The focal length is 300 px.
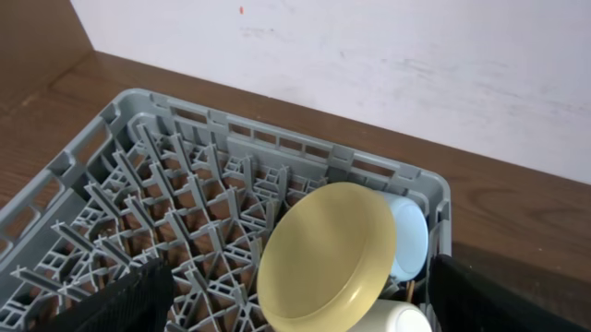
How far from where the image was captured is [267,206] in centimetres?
41.5

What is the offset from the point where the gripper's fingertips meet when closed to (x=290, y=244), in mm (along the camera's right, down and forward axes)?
(-7, 58, 254)

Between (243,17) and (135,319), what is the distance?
0.503 metres

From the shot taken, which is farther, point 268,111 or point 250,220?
point 268,111

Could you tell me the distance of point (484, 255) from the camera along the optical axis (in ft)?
1.484

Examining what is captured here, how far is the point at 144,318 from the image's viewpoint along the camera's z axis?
0.294 feet

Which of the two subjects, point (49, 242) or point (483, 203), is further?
point (483, 203)

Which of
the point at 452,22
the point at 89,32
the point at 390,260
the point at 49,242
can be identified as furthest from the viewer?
the point at 89,32

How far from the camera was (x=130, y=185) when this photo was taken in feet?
1.449

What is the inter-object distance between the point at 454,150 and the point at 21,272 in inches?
25.94

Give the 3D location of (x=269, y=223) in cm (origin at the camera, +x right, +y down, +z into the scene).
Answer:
(-4.0, 8.0, 42.2)

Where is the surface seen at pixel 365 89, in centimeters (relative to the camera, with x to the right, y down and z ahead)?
(12.1, -13.7, 53.5)

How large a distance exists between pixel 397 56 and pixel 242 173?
30.9 centimetres

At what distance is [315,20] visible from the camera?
0.466m

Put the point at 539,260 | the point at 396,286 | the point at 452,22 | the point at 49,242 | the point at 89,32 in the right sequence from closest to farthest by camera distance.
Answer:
1. the point at 396,286
2. the point at 49,242
3. the point at 452,22
4. the point at 539,260
5. the point at 89,32

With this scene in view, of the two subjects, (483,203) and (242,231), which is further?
(483,203)

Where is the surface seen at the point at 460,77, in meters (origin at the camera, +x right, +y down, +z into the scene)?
(0.256, -0.141, 0.468)

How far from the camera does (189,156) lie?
0.495 meters

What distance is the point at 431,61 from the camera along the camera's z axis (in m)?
0.462

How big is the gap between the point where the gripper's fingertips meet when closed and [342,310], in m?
0.186

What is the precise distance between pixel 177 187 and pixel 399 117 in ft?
1.336

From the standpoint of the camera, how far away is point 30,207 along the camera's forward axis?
0.356 metres

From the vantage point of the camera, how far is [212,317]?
353 millimetres

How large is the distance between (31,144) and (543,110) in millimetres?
833

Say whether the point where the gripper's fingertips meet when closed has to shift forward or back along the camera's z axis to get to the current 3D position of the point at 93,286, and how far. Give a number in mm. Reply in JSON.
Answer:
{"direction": "back", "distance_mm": 25}

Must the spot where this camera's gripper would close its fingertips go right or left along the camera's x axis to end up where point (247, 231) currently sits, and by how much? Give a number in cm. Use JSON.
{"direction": "left", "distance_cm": 7.0}

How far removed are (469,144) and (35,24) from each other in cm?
81.2
